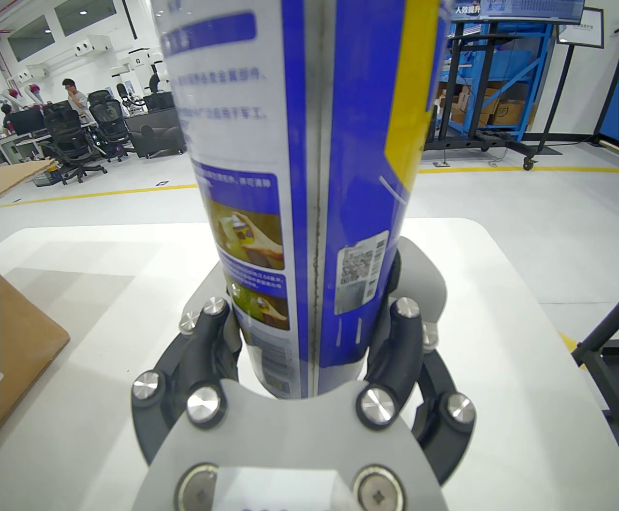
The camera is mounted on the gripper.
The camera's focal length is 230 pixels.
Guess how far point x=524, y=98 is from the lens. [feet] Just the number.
7
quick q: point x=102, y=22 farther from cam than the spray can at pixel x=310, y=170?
yes
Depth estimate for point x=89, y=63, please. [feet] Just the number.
14
